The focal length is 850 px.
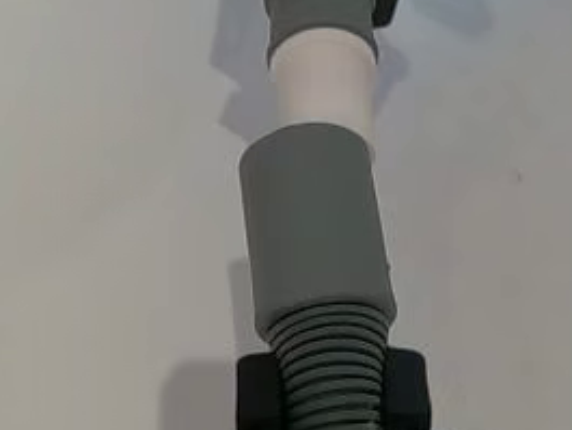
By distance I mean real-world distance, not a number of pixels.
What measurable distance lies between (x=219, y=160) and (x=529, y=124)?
8.63 inches

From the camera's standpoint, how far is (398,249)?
377 mm

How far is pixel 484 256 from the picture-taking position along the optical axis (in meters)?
0.398

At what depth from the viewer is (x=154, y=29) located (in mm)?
356

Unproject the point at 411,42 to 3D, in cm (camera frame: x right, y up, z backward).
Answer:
(6.9, 9.4, -47.1)

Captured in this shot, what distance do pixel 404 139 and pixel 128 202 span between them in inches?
6.60

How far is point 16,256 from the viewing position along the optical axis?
27.5cm

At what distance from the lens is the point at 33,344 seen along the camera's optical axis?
26.0cm

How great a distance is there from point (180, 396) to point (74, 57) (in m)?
0.142

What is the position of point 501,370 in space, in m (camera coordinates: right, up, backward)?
(0.093, -0.067, -0.359)

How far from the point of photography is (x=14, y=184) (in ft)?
0.950

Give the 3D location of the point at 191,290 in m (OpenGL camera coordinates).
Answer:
(-0.033, -0.026, -0.294)

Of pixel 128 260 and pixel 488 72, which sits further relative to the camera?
pixel 488 72

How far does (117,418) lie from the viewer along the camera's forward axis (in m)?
0.258

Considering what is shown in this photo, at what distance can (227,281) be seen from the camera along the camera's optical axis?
0.989ft

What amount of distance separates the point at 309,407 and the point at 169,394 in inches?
4.66

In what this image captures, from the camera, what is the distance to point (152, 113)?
33.2cm

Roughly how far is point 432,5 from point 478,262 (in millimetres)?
181

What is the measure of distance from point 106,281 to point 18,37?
107 millimetres
